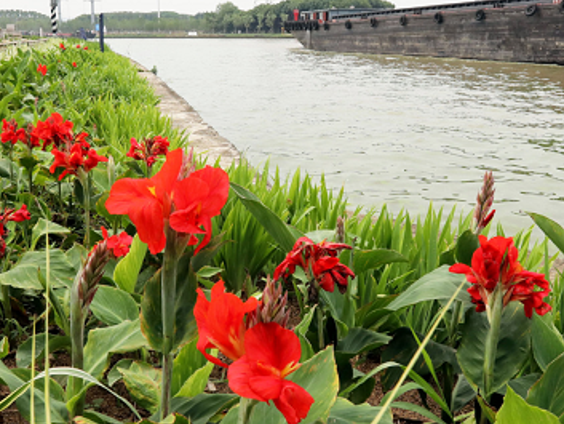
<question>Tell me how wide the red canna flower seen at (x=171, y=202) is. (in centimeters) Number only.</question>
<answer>15.3</answer>
